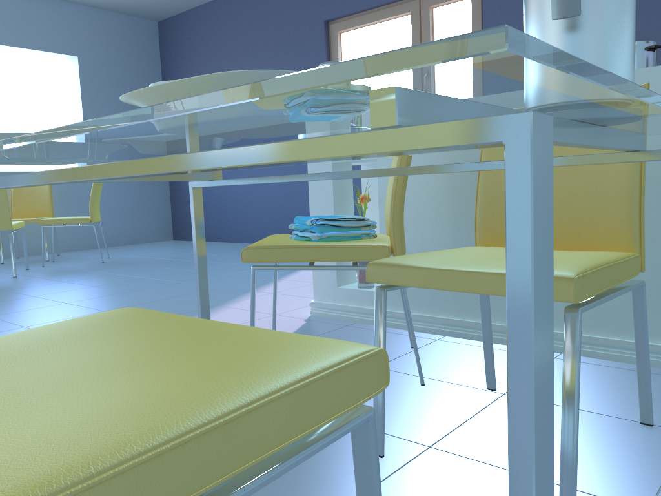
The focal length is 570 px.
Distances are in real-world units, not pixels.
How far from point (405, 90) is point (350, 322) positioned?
6.26 ft

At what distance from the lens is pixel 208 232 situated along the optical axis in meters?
6.33

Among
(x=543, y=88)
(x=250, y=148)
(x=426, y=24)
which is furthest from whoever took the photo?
(x=426, y=24)

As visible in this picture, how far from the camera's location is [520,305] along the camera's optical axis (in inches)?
12.2

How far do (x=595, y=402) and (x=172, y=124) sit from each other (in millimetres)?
1215

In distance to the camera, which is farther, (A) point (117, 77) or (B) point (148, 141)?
(A) point (117, 77)

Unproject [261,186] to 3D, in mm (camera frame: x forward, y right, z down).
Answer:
(5696, -684, -613)

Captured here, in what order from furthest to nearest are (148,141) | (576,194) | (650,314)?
(650,314)
(576,194)
(148,141)

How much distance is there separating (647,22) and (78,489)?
3.97 meters

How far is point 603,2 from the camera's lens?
0.60 m

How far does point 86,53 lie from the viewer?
5.91m

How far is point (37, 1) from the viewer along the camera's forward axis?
217 inches

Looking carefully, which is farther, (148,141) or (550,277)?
(148,141)

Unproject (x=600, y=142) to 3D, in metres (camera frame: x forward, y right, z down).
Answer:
(0.67, 0.32, -0.12)

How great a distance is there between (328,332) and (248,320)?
41 centimetres

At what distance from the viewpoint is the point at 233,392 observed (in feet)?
1.30

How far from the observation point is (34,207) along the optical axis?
5312mm

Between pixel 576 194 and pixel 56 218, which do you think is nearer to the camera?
pixel 576 194

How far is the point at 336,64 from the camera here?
1.09 ft

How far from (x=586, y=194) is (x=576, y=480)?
22.8 inches

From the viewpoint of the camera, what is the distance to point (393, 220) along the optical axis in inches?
57.2

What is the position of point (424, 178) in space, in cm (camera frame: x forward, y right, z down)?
(197, 32, -24)

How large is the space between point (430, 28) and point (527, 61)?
4419 millimetres
